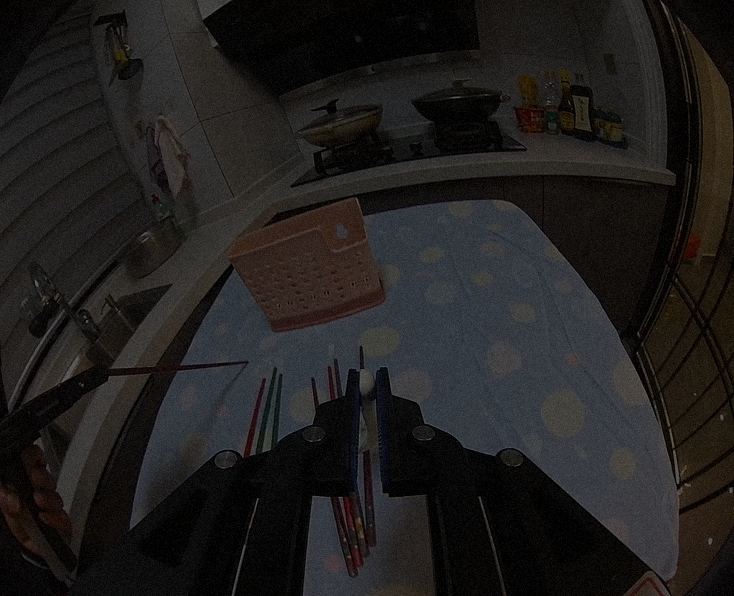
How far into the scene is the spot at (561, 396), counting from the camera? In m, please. Roughly 0.24 m.
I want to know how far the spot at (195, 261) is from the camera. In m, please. Roughly 0.64 m.
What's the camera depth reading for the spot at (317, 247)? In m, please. Roughly 0.34 m.
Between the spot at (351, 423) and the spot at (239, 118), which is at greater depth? The spot at (239, 118).
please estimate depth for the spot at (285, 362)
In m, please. Roughly 0.38 m.
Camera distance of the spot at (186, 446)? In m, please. Roughly 0.30 m.
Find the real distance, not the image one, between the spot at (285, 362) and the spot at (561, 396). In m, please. Roughly 0.35 m.
